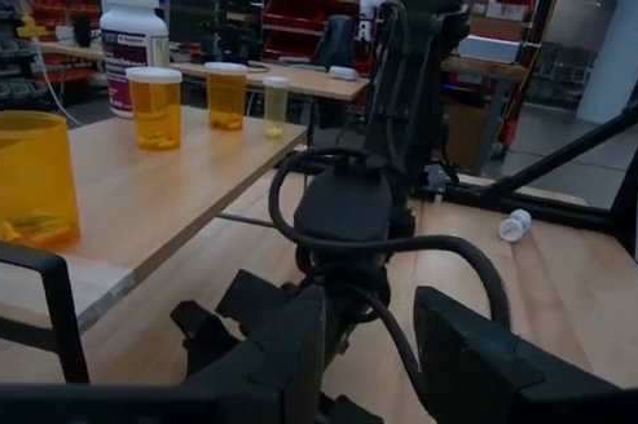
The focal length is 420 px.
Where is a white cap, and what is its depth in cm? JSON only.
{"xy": [152, 75], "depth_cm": 34.8}
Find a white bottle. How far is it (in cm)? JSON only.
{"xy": [135, 31], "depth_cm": 41.8}
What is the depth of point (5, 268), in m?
0.202
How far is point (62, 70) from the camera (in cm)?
362.7
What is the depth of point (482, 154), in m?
2.651
